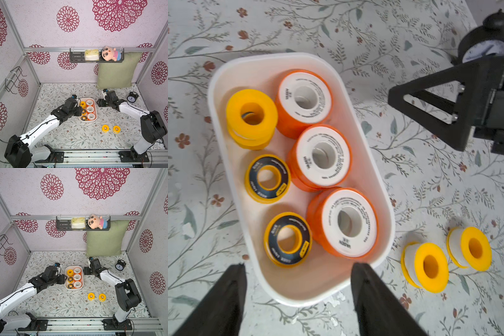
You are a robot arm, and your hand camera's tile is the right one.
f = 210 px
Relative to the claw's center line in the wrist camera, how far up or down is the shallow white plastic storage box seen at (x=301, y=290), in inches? down 4.5
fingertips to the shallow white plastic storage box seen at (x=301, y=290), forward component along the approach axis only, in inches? 2.6
